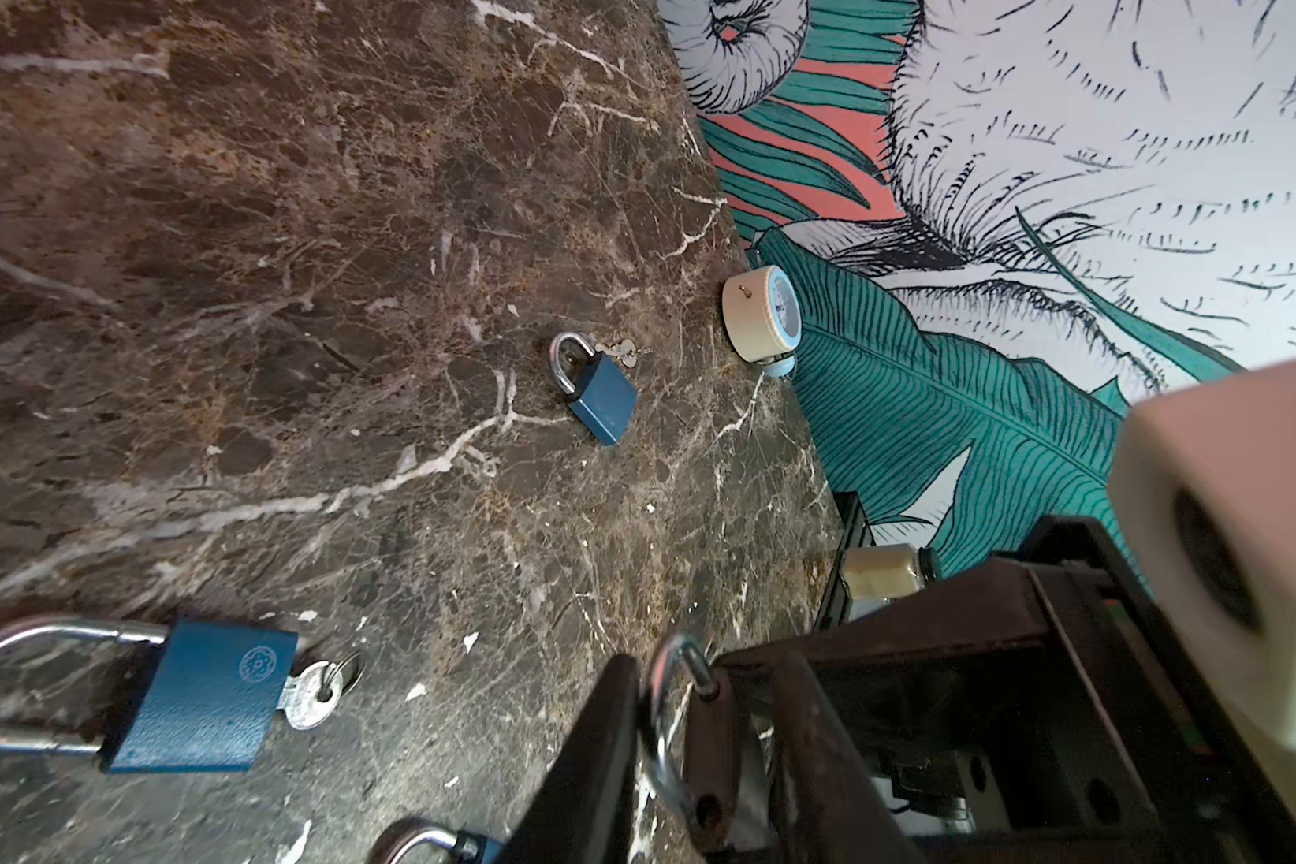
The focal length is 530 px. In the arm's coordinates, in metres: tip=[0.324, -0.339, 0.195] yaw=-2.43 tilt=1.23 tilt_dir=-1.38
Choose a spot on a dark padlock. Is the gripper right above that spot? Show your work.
Dark padlock: at (196, 717)
Where the gripper would land: (694, 681)
Error right in the image ~ -0.022 m
Error up in the image ~ -0.007 m
Image right, in the arm's axes = (cos(yaw), sin(yaw)) = (cos(-2.43), sin(-2.43)) = (-0.757, -0.653)
Image up, in the arm's axes = (-sin(yaw), cos(yaw)) = (0.653, -0.757)
Move = error right * image right + error up * image up = -0.022 * (-0.757, -0.653) + (-0.007) * (0.653, -0.757) = (0.012, 0.020) m
Goal = tip + move = (0.324, -0.339) + (0.012, 0.020) = (0.336, -0.319) m
Length of the move = sqrt(0.012**2 + 0.020**2) = 0.023 m
Lined up (within 0.02 m)? 0.023 >= 0.02, so no
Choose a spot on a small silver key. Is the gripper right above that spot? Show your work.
Small silver key: at (301, 704)
Where the gripper would land: (694, 681)
Error right in the image ~ 0.008 m (as if seen from straight overhead; perspective puts the point's pixel left of the landing spot)
Error up in the image ~ -0.004 m
Image right, in the arm's axes = (cos(yaw), sin(yaw)) = (cos(-2.43), sin(-2.43)) = (-0.757, -0.653)
Image up, in the arm's axes = (-sin(yaw), cos(yaw)) = (0.653, -0.757)
Move = error right * image right + error up * image up = 0.008 * (-0.757, -0.653) + (-0.004) * (0.653, -0.757) = (-0.009, -0.002) m
Goal = tip + move = (0.324, -0.339) + (-0.009, -0.002) = (0.315, -0.341) m
Length of the move = sqrt((-0.009)**2 + (-0.002)**2) = 0.009 m
Lined up (within 0.02 m)? 0.009 < 0.02, so yes
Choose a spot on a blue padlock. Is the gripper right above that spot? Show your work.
Blue padlock: at (601, 396)
Where the gripper would land: (694, 681)
Error right in the image ~ 0.123 m (as if seen from straight overhead; perspective puts the point's pixel left of the landing spot)
Error up in the image ~ 0.149 m
Image right, in the arm's axes = (cos(yaw), sin(yaw)) = (cos(-2.43), sin(-2.43)) = (-0.757, -0.653)
Image up, in the arm's axes = (-sin(yaw), cos(yaw)) = (0.653, -0.757)
Move = error right * image right + error up * image up = 0.123 * (-0.757, -0.653) + 0.149 * (0.653, -0.757) = (0.004, -0.193) m
Goal = tip + move = (0.324, -0.339) + (0.004, -0.193) = (0.328, -0.532) m
Length of the move = sqrt(0.004**2 + (-0.193)**2) = 0.193 m
Lined up (within 0.02 m)? 0.193 >= 0.02, so no
